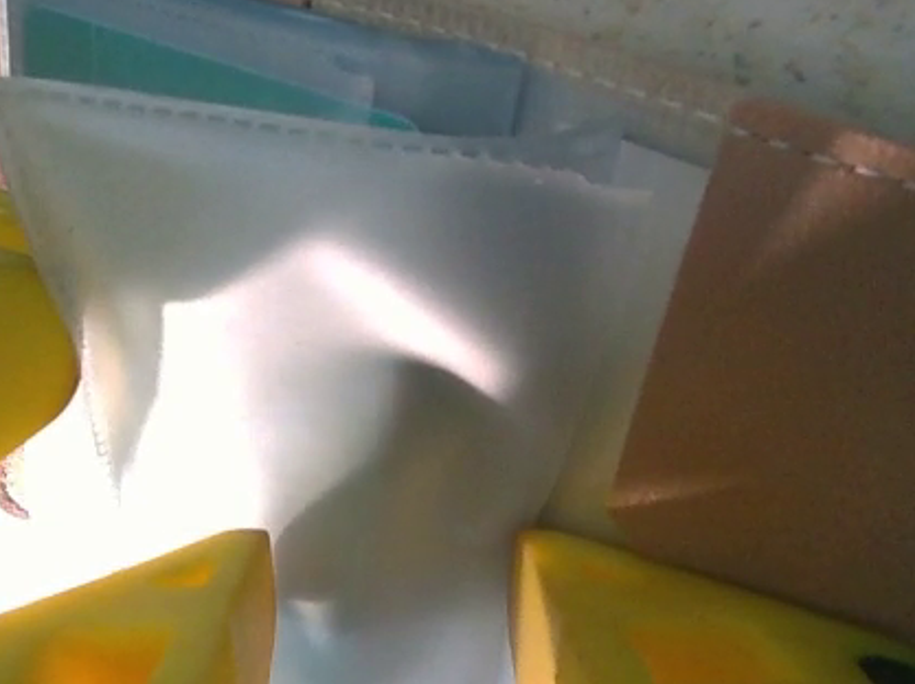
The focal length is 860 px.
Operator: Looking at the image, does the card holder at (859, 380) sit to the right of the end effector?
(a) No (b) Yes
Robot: b
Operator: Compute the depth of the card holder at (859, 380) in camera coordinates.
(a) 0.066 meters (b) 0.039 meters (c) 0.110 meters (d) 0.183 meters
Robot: a
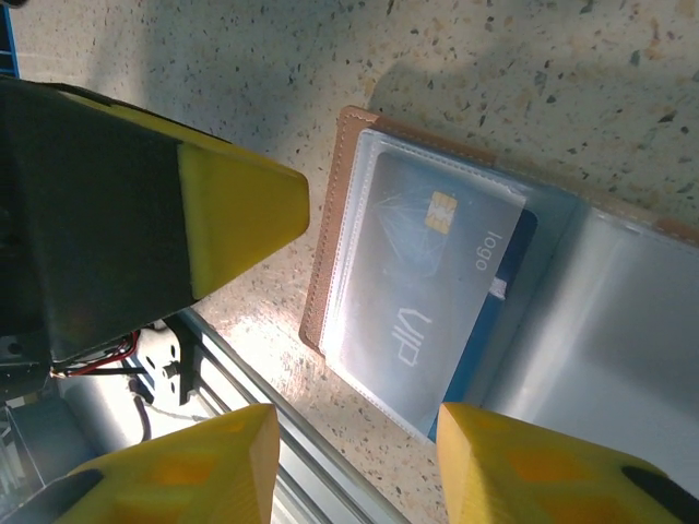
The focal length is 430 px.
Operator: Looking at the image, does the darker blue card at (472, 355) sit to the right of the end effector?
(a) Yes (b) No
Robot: a
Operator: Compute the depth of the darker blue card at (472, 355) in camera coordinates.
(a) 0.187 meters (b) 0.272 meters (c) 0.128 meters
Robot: c
